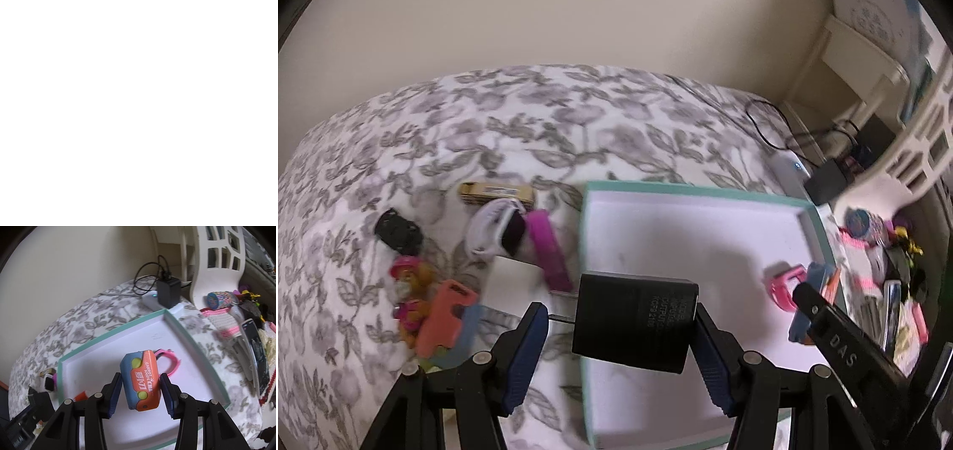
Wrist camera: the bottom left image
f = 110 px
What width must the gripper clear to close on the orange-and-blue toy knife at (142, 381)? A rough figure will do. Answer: around 4cm
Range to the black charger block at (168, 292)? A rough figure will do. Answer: around 19cm
